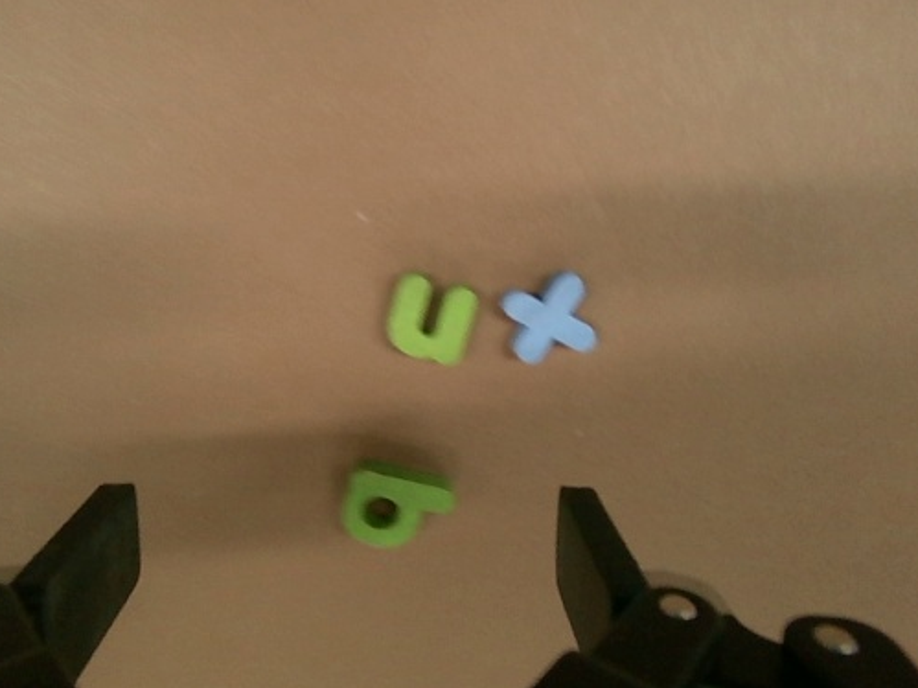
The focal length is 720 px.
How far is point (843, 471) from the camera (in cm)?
23.1
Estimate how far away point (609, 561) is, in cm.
11.9
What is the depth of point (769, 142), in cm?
21.6
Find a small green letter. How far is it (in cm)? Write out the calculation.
Location: (442, 343)
Edges: (391, 309), (469, 330)
Apparent span = √((469 - 391)² + (330 - 309)²) = 81 px
True span ≈ 2.4 cm
Distance = focal length · true span / apparent span = 720 · 2.4 / 81 = 21.3 cm
